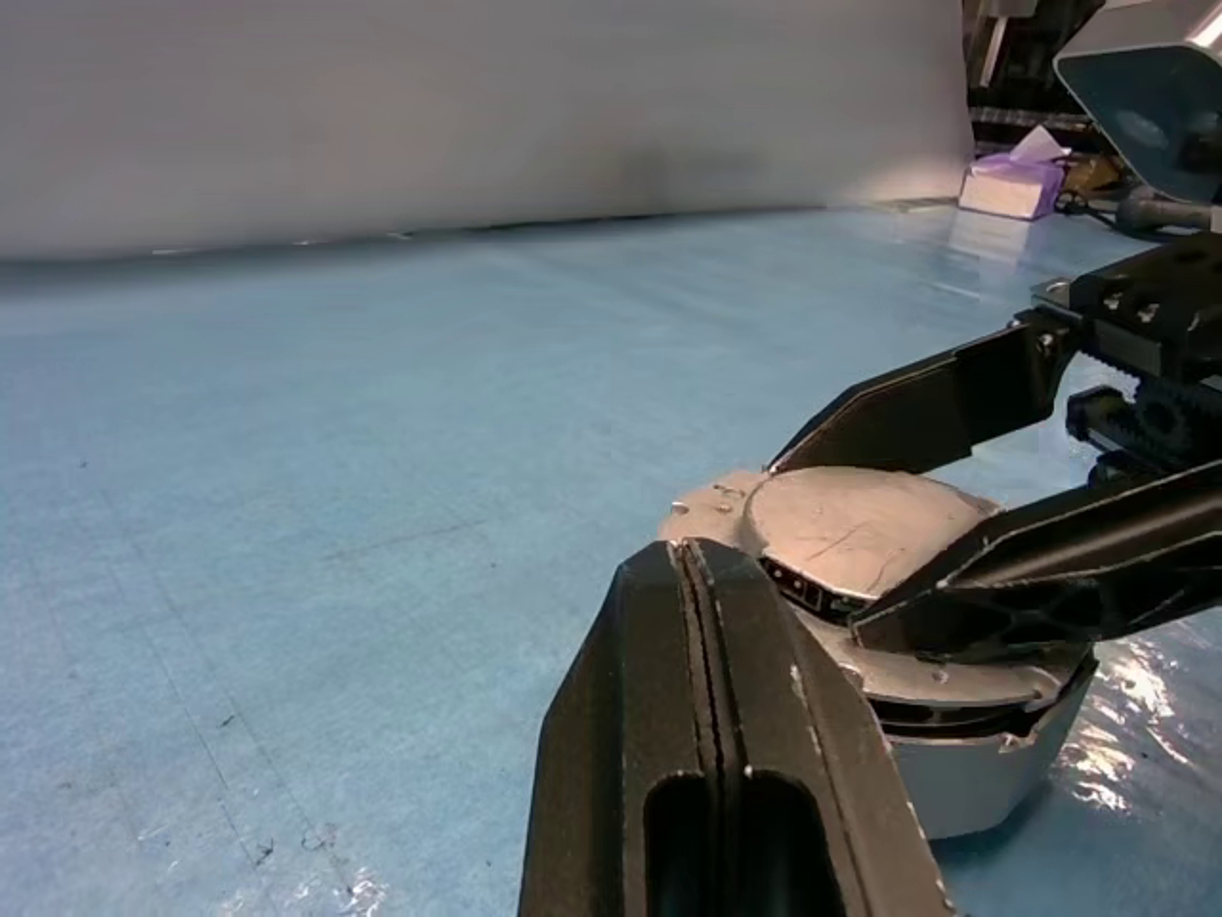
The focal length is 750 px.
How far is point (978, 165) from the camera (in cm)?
88.0
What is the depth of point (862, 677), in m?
0.12
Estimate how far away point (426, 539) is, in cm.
22.9
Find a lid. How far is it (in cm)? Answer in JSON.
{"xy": [858, 528], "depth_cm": 14.6}
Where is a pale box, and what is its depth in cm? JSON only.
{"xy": [1012, 184], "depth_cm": 85.5}
